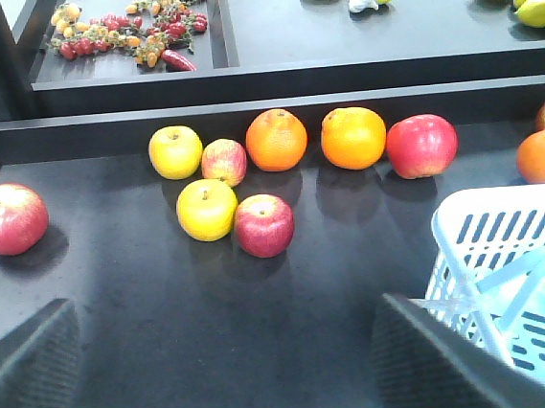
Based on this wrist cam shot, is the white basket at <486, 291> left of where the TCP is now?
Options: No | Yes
No
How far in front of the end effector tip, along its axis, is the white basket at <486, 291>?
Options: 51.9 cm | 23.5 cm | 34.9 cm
23.5 cm
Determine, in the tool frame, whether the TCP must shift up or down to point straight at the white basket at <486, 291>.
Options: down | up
down
